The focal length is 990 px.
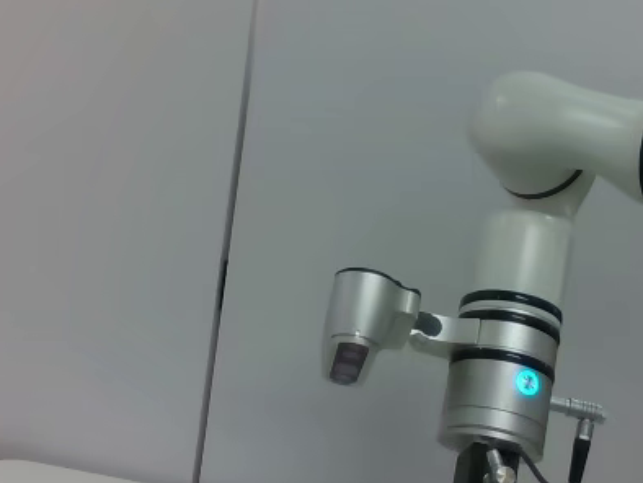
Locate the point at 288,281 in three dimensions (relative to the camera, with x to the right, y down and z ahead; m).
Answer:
(-0.027, 0.033, 0.809)

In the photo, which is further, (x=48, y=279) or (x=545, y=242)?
(x=48, y=279)

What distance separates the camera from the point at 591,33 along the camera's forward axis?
761 millimetres

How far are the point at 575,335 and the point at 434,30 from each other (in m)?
0.261

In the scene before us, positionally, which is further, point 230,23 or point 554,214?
point 230,23

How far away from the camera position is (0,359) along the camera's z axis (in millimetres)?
852

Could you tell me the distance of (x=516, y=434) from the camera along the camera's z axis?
0.512 meters

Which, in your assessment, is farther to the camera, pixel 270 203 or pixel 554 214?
pixel 270 203

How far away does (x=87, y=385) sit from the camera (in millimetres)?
842

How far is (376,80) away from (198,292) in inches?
8.84

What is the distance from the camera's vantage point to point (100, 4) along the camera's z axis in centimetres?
81.3

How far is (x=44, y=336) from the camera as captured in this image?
84.4 centimetres

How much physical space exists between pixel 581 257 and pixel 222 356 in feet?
0.978

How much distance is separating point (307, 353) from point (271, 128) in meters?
0.185

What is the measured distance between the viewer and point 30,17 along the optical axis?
823 mm

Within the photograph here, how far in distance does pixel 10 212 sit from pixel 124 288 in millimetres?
118

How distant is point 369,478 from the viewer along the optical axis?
81.3 centimetres

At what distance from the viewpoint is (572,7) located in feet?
2.498

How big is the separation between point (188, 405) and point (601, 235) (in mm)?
360

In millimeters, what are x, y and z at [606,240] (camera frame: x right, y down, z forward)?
(219, 0, 780)

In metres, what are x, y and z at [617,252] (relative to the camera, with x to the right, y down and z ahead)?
(0.227, 0.009, 0.779)
